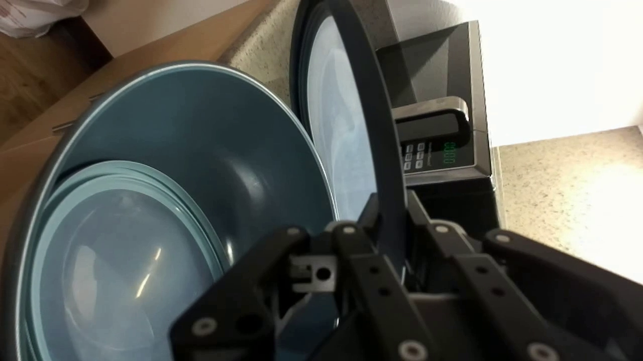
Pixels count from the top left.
Along the viewing direction, how far away is the spot at pixel (597, 82), in centimeters?
Answer: 82.5 cm from the camera.
Along the viewing direction, how far away is the spot at pixel (605, 184), in centimeters?
Answer: 79.4 cm from the camera.
Along the viewing direction, how far away is the spot at pixel (66, 42), in centimeters?
Answer: 105.5 cm from the camera.
Along the viewing direction, how far away is the spot at pixel (253, 312), in centimeters?
Answer: 8.9 cm from the camera.
Along the viewing direction, how far away is the spot at pixel (100, 79), in centimeters?
Answer: 90.7 cm from the camera.
Along the viewing direction, how far away is the spot at pixel (18, 112), in centimeters?
Answer: 93.9 cm from the camera.
